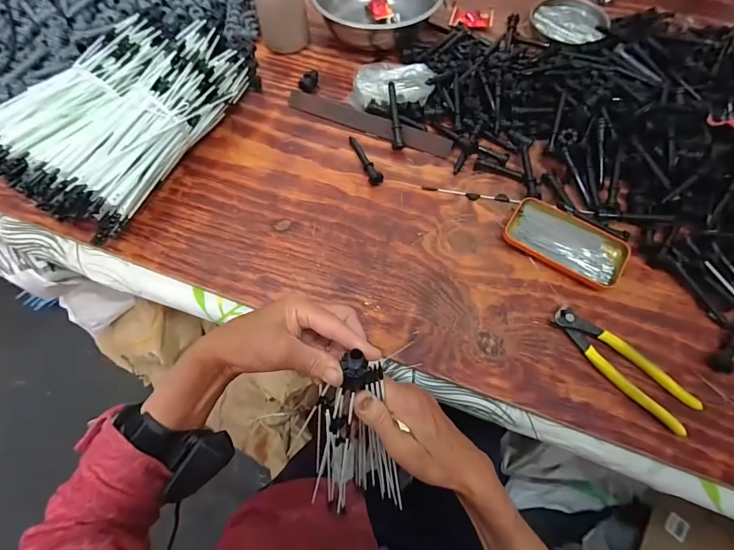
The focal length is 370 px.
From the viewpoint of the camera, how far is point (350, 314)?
0.36 m

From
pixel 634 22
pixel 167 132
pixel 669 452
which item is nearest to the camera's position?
pixel 669 452

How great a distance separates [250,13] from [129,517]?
797mm

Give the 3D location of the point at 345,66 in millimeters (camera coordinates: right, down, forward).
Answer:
(-38, -370, 663)

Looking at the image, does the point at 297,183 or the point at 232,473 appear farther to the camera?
the point at 232,473

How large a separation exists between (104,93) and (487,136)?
1.806ft

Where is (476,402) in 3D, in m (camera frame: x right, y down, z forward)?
(0.127, 0.147, 0.434)

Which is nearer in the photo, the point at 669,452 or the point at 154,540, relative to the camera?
the point at 669,452

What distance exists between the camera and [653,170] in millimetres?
525

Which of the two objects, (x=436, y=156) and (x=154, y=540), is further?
(x=154, y=540)

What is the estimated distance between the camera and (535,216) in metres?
0.51

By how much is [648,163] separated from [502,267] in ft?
0.87

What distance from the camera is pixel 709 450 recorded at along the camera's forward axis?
40.0 cm

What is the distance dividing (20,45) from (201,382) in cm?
70.1

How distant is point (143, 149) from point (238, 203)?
12.7cm

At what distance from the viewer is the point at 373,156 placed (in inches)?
22.35

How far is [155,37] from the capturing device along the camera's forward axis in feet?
1.82

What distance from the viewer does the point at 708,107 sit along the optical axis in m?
0.57

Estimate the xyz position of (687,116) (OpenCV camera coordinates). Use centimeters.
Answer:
(47.8, -23.6, 56.6)

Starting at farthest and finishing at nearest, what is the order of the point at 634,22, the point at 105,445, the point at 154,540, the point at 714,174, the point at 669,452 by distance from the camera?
1. the point at 154,540
2. the point at 634,22
3. the point at 714,174
4. the point at 669,452
5. the point at 105,445

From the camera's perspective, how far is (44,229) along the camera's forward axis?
0.51m

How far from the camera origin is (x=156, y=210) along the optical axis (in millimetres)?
517

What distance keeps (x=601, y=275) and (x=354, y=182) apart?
0.35 meters
